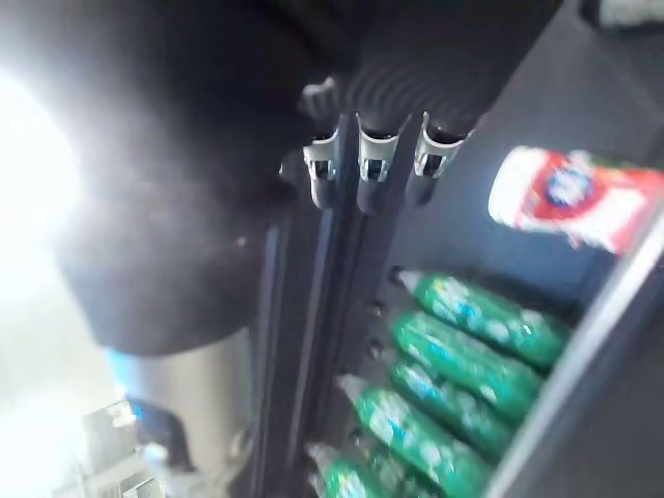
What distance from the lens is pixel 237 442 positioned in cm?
7.8

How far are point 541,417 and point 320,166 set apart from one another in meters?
0.199

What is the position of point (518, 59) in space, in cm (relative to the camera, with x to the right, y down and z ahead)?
(4.0, -4.2, 6.4)

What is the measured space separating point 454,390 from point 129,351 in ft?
1.064

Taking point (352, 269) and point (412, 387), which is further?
point (352, 269)

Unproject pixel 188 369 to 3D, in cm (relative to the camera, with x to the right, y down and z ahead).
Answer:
(-2.8, 2.3, 6.5)

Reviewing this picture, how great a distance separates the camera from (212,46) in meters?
0.041

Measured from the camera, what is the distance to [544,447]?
195 millimetres

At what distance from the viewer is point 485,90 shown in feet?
0.236

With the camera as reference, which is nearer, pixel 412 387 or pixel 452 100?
pixel 452 100

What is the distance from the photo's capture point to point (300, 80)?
0.051 meters

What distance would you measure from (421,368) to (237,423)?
0.308 metres

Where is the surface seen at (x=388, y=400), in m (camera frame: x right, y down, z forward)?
(0.071, 0.154, 0.346)

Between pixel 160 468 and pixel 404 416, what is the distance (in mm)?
304

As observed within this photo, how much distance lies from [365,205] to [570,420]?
176 mm

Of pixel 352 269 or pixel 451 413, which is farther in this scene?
pixel 352 269

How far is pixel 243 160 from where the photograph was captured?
51 mm

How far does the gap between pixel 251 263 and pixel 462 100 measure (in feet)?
0.204

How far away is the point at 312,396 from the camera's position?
0.657 meters

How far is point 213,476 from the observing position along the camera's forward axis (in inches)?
3.02

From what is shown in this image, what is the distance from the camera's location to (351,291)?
55.8cm

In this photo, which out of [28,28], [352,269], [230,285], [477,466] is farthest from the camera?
[352,269]

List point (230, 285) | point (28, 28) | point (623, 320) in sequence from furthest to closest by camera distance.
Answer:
point (623, 320) → point (230, 285) → point (28, 28)
